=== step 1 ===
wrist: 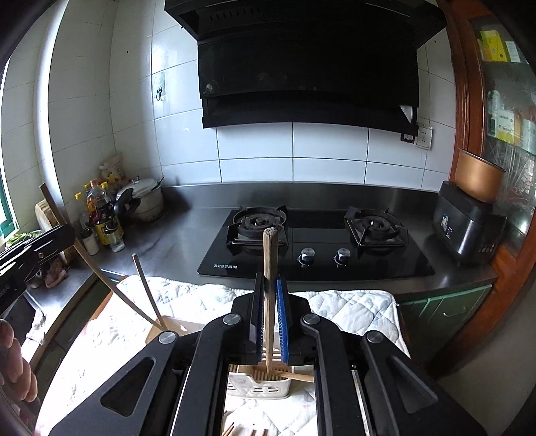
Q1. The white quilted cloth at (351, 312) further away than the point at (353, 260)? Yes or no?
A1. no

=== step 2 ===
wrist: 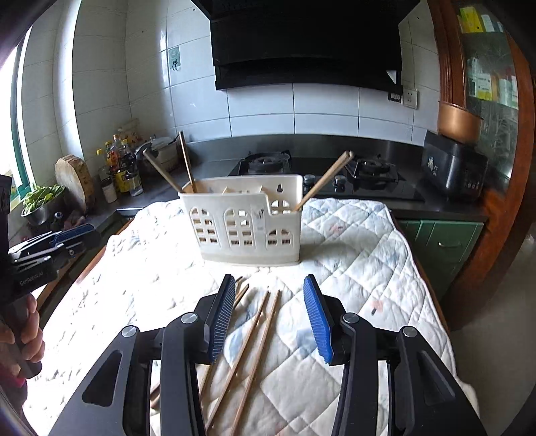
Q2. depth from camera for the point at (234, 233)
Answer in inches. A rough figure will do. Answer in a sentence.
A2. The estimated depth of the point at (234, 233) from the camera is 13 inches.

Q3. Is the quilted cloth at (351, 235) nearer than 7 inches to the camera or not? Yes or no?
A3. no

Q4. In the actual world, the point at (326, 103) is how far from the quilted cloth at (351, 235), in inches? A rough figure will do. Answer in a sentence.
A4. The distance of the point at (326, 103) from the quilted cloth at (351, 235) is about 30 inches.

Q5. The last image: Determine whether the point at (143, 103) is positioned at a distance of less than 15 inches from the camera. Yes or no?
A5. no

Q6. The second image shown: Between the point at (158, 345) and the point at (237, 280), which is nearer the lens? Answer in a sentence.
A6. Comparing how far the point at (237, 280) and the point at (158, 345) are from the camera, the nearer is the point at (158, 345).

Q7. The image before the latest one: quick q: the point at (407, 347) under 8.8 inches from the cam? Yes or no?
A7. no

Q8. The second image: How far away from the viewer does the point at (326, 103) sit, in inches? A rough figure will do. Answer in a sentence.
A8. Judging by eye, the point at (326, 103) is 34 inches from the camera.

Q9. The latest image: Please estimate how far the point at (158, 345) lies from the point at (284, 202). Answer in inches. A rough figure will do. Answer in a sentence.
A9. From the point at (158, 345) to the point at (284, 202) it is 13 inches.

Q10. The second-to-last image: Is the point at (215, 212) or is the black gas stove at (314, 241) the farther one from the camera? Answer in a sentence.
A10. Ranking the point at (215, 212) and the black gas stove at (314, 241) by depth, the farther comes out as the point at (215, 212).

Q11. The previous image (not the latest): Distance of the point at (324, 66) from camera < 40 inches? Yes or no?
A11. yes

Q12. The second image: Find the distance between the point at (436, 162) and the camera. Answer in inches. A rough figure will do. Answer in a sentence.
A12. Judging by eye, the point at (436, 162) is 23 inches from the camera.

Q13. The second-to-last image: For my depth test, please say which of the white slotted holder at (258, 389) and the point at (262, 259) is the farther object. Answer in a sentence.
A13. Of the white slotted holder at (258, 389) and the point at (262, 259), the more distant from the viewpoint is the point at (262, 259).

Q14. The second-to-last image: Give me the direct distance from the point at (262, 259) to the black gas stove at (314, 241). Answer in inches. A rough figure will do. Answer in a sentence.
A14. The black gas stove at (314, 241) lies at a distance from the point at (262, 259) of about 8 inches.

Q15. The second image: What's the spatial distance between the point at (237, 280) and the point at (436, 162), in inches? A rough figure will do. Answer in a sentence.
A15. A straight line from the point at (237, 280) to the point at (436, 162) would be 34 inches long.

